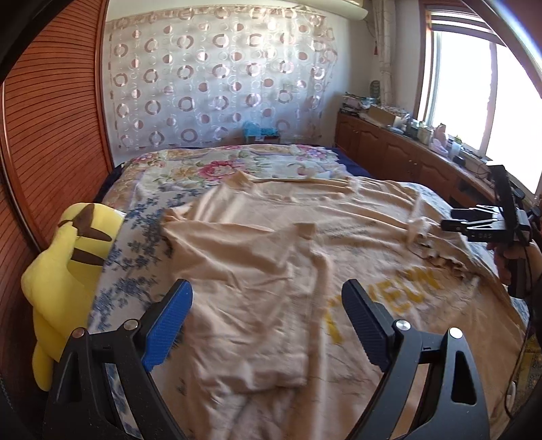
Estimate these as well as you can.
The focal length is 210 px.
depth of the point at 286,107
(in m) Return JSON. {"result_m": 1.790}
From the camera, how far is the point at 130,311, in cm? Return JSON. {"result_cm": 15.6}
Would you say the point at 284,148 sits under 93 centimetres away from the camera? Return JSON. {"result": false}
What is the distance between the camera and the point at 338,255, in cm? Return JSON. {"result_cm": 22.5}
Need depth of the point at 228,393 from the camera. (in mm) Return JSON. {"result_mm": 111}
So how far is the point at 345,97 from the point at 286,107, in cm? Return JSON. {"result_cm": 66.5}
